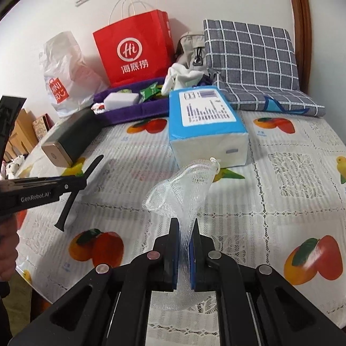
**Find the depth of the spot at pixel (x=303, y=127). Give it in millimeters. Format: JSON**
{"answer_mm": 235}

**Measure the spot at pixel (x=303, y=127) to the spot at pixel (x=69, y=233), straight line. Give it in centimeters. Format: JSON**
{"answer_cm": 43.1}

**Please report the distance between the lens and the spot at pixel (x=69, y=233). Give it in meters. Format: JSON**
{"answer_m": 0.181}

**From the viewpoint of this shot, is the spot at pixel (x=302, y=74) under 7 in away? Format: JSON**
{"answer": false}

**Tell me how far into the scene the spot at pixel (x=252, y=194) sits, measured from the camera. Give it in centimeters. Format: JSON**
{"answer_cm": 17.0}

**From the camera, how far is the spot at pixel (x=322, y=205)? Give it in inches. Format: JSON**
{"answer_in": 5.2}

